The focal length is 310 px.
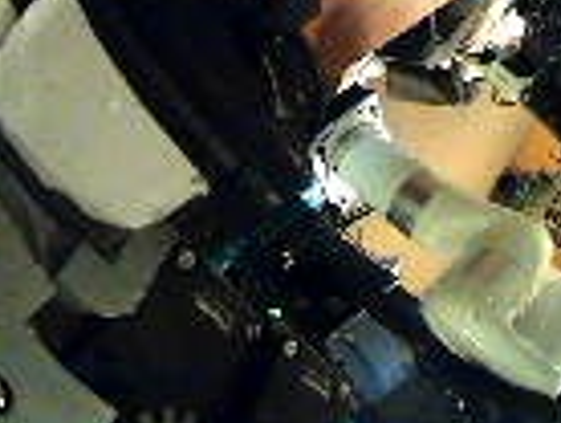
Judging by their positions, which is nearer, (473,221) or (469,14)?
(473,221)

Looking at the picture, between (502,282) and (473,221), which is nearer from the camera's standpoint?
(502,282)

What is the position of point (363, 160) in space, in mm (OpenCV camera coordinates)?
(117, -67, 435)

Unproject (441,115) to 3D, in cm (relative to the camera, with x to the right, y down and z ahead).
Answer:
(120.0, -62.2, 207.2)

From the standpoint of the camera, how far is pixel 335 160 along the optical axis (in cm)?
46.3

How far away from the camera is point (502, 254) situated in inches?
11.85

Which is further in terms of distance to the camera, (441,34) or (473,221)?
(441,34)

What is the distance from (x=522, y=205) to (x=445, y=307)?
480.9 centimetres

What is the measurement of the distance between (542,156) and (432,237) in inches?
206.36

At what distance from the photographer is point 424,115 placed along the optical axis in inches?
76.36

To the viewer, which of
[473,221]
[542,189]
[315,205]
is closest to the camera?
[473,221]

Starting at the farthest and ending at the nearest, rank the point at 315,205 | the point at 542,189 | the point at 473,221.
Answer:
the point at 542,189 > the point at 315,205 > the point at 473,221

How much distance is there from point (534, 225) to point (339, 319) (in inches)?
11.46

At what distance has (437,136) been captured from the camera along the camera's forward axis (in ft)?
7.283

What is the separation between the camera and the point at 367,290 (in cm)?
48.8

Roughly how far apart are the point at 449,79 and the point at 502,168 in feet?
12.742

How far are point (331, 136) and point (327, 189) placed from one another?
10.1 centimetres

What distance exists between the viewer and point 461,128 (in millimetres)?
2404

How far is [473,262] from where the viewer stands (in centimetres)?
31.8

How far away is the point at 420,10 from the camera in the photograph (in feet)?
0.985

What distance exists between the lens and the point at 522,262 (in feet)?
0.943

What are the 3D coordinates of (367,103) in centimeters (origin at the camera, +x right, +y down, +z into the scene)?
(13.0, -15.3, 43.2)

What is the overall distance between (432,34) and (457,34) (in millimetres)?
93
